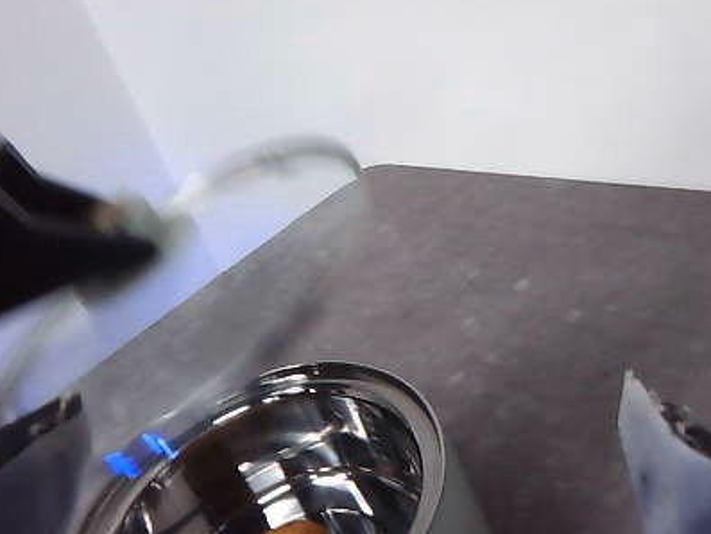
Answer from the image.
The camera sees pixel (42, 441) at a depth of 11.1 centimeters.
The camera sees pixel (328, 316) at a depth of 87.8 centimeters.
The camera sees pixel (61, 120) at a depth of 155.5 centimeters.
